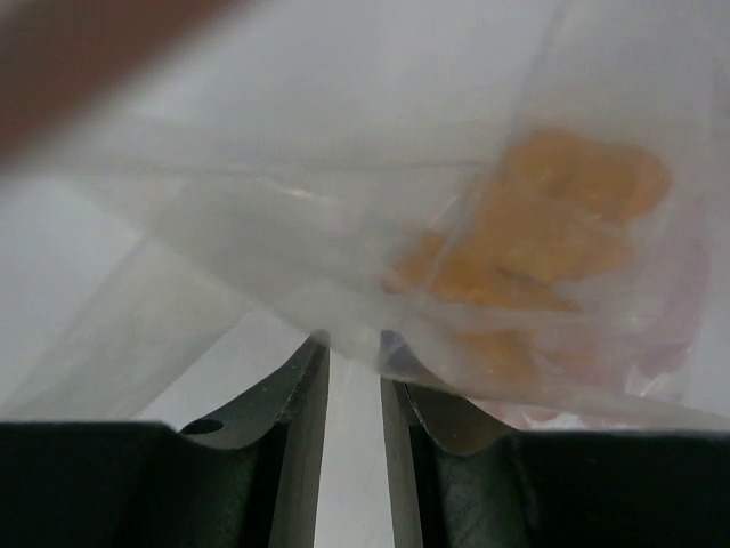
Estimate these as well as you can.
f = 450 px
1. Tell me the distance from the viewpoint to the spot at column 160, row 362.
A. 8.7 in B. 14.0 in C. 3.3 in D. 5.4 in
A
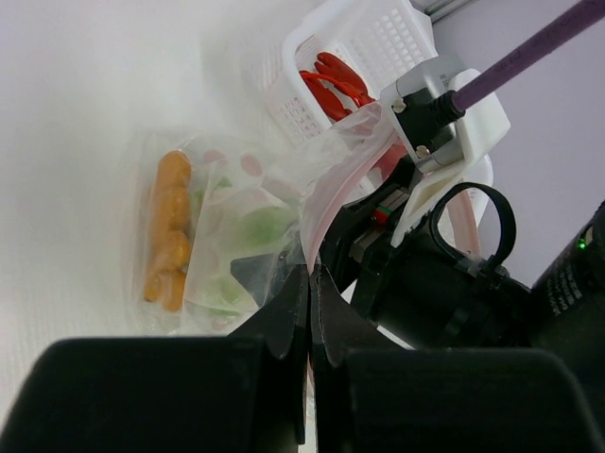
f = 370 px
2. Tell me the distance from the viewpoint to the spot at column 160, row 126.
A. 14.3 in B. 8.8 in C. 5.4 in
A
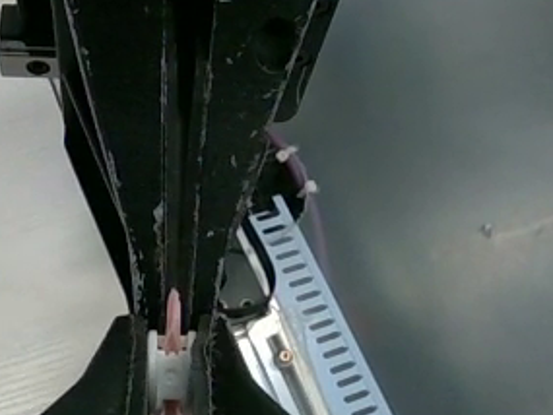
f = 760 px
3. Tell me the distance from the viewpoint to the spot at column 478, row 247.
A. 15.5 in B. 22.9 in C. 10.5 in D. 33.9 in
B
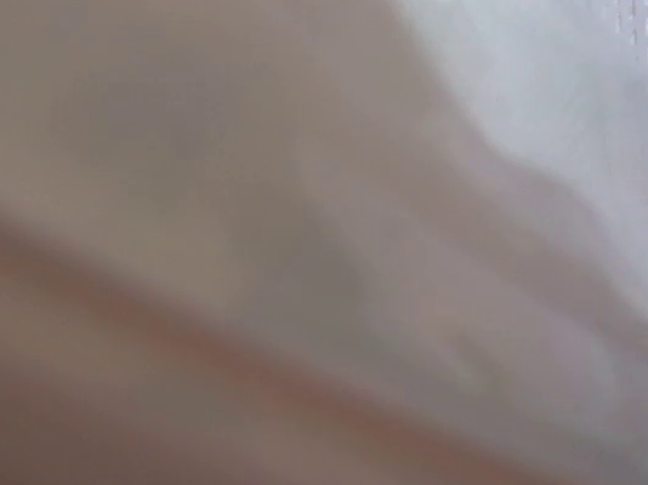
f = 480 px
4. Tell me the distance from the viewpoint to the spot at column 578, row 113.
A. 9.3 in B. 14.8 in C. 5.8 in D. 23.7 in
A
